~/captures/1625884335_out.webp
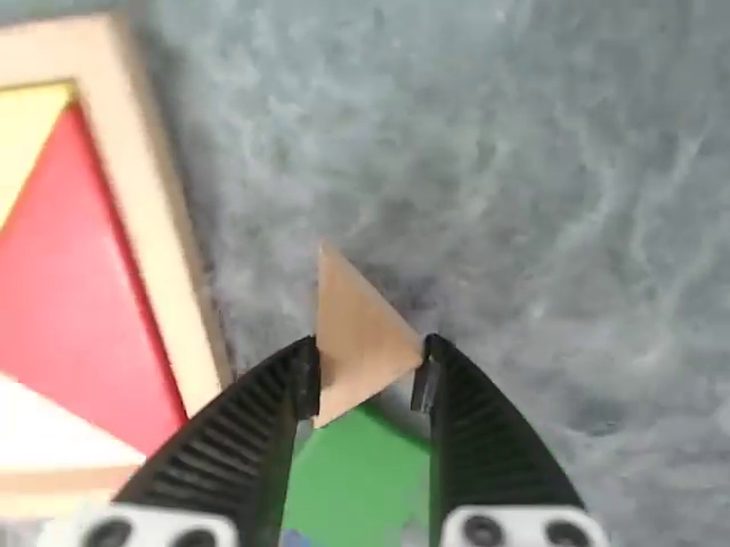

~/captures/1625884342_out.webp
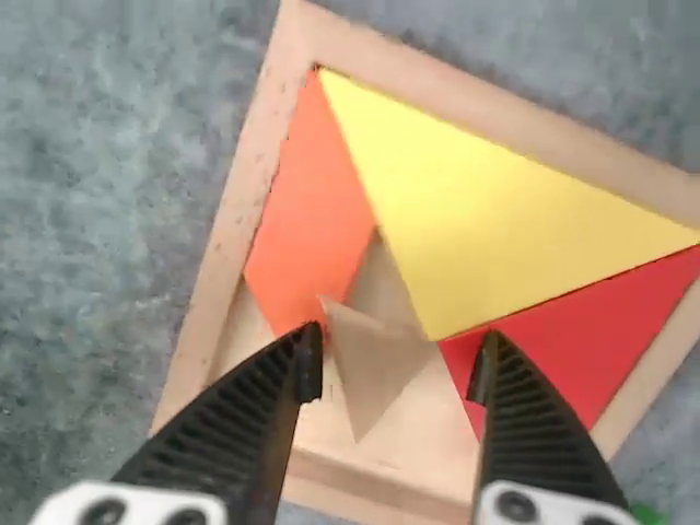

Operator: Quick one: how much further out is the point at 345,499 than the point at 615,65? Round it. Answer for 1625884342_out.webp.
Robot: The point at 345,499 is farther by 0.03 m.
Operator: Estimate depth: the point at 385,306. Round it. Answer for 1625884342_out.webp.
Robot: Looks like 0.13 m.
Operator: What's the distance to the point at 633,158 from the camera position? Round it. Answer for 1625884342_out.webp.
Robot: I'd say 0.11 m.
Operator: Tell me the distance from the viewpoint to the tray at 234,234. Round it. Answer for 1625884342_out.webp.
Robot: 0.12 m or so.
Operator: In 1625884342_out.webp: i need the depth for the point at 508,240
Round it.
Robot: 0.12 m from the camera.
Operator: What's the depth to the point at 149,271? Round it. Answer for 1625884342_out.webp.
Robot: I'd say 0.13 m.
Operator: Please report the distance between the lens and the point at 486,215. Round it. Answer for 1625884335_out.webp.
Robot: Maybe 0.11 m.
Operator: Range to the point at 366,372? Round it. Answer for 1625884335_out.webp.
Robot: It's roughly 0.11 m from the lens.
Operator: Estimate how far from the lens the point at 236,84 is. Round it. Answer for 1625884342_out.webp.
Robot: Maybe 0.12 m.
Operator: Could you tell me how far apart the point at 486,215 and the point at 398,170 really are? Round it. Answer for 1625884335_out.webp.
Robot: It's about 0.02 m.
